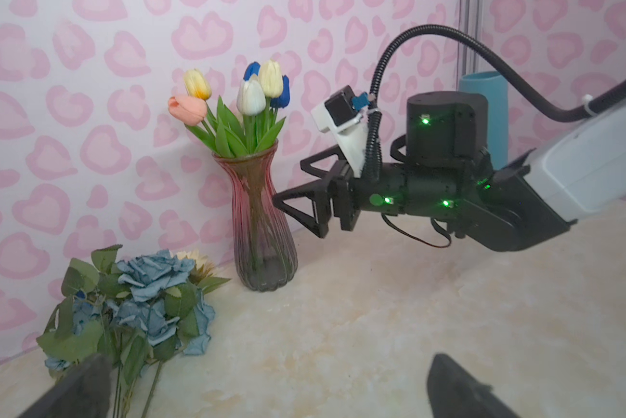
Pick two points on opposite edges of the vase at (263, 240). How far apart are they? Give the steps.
True size ~ 20.7 cm
Edges: (247, 156), (273, 289)
Apparent size = sqrt((273 - 247)**2 + (289 - 156)**2) = 136 px
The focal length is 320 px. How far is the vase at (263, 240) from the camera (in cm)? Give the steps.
Depth = focal length * true size / apparent size = 320 * 20.7 / 136 = 48.7 cm
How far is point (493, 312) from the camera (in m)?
0.41
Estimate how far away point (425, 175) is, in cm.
34.4
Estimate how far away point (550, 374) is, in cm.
32.9
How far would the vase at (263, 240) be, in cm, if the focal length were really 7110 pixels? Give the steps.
Depth = focal length * true size / apparent size = 7110 * 20.7 / 136 = 1082.2 cm
